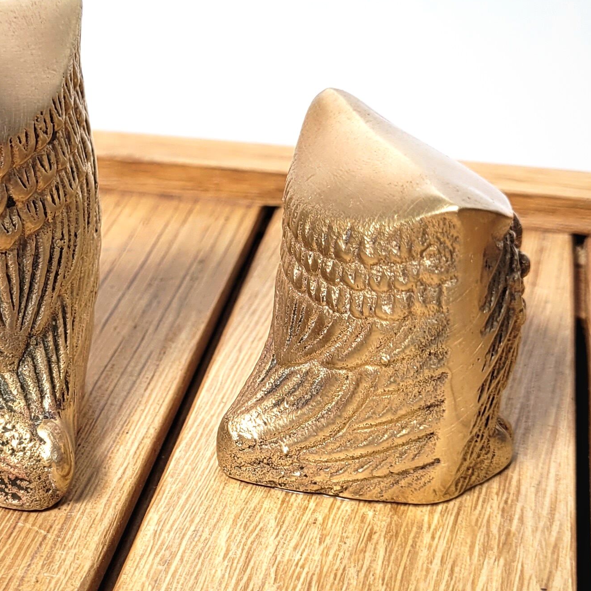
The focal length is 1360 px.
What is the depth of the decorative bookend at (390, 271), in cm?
32.0
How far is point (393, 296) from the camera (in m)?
0.285
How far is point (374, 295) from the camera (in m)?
0.285
